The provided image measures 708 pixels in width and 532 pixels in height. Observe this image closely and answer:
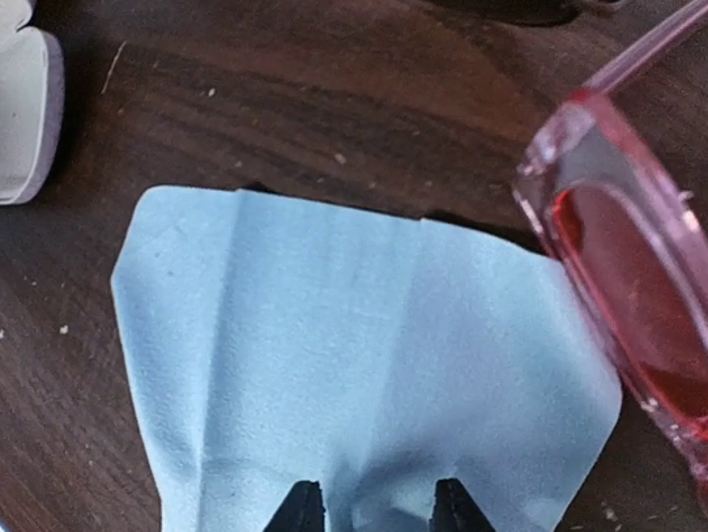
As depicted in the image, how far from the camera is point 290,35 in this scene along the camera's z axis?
0.101m

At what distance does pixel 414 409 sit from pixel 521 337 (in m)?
0.028

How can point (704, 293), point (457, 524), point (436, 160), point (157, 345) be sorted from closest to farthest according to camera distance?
point (704, 293) < point (457, 524) < point (436, 160) < point (157, 345)

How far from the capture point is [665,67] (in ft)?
0.246

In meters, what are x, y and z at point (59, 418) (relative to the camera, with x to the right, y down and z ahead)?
(-0.110, 0.057, 0.133)

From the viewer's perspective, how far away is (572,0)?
48 millimetres

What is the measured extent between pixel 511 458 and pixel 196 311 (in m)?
0.084

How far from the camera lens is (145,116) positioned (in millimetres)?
115

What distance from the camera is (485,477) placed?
0.292ft

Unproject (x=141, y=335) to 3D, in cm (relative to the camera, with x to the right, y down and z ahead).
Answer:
(-6.0, 1.9, 11.4)

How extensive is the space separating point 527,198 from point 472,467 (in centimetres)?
6.0

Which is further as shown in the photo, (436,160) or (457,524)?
(436,160)

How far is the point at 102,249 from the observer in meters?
0.121

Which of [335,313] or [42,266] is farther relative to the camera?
[42,266]

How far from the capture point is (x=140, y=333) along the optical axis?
11.4 cm

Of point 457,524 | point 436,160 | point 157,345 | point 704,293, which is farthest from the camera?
point 157,345

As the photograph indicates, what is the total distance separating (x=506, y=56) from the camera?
0.283 ft

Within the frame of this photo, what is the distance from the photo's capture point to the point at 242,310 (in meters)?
0.105

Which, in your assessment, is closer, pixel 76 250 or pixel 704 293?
pixel 704 293

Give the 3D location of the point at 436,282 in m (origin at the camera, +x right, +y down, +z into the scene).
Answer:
(0.017, 0.004, 0.092)

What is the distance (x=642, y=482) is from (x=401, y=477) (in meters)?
0.058

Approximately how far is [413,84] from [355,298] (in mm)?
49

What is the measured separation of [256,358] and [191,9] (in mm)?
101
